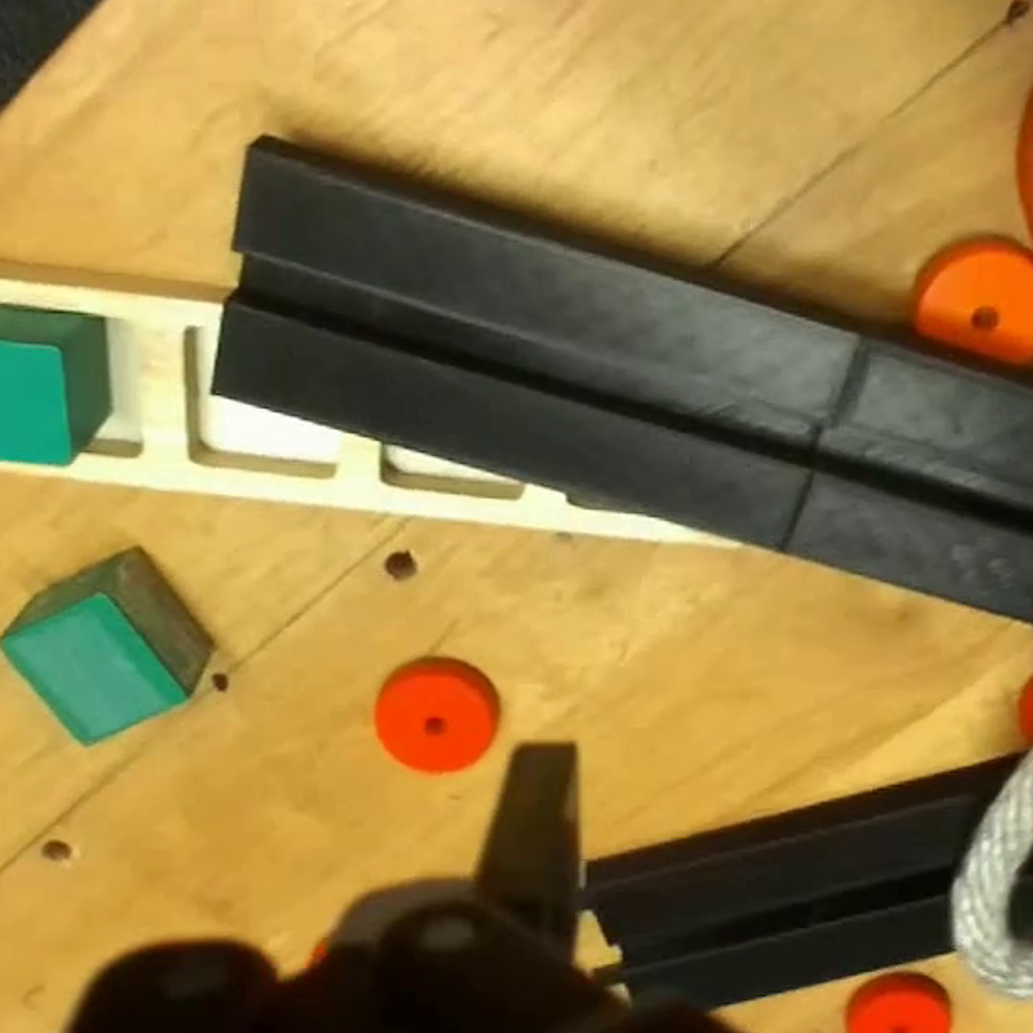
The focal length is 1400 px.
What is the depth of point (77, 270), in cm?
36.5
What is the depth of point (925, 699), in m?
0.436
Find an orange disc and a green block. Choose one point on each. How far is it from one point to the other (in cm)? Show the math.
Orange disc: pixel (438, 709), depth ≈ 42.2 cm
Green block: pixel (107, 646), depth ≈ 38.7 cm
Difference in the image plane ≈ 8.7 cm
Depth difference = 42.2 - 38.7 = 3.5 cm
Total distance = sqrt(difference in the image plane^2 + depth difference^2) = sqrt(8.7^2 + 3.5^2) = 9.4 cm
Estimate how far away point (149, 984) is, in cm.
10.6
